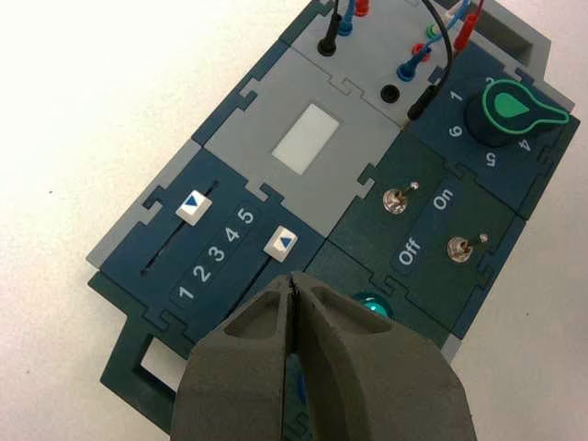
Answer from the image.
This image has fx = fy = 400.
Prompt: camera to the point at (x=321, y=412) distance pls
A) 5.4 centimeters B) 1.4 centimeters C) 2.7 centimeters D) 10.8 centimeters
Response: D) 10.8 centimeters

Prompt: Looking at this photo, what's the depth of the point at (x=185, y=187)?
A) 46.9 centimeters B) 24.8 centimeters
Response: B) 24.8 centimeters

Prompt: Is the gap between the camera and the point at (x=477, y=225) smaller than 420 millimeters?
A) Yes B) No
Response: A) Yes

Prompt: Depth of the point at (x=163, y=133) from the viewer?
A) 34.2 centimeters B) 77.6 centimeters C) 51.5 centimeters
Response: A) 34.2 centimeters

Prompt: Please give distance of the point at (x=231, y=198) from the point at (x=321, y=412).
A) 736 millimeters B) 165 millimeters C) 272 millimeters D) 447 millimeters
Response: B) 165 millimeters

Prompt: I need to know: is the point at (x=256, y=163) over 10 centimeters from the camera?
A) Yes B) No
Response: A) Yes

